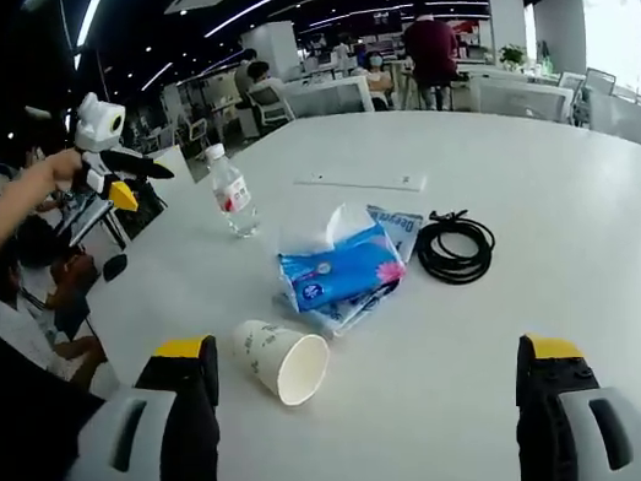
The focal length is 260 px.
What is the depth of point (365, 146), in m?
0.733
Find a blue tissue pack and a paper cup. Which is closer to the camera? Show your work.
Blue tissue pack: pixel (362, 263), depth ≈ 30.5 cm
Paper cup: pixel (281, 367), depth ≈ 19.5 cm
Compare the depths: 19.5 < 30.5
Closer: paper cup
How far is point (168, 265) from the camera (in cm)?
44.7
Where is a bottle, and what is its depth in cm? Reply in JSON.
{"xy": [229, 185], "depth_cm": 40.2}
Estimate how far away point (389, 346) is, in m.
0.265
